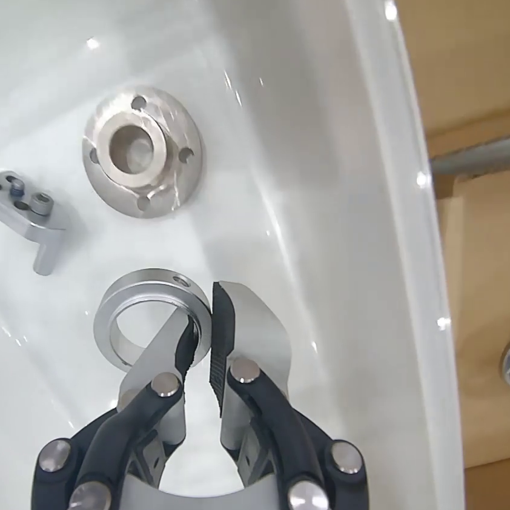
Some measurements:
From the lens, the small grey bracket is about 5.4 inches away.
From the lens, the round flange is about 5.3 inches away.
For the round flange, the width is 2.3 inches.
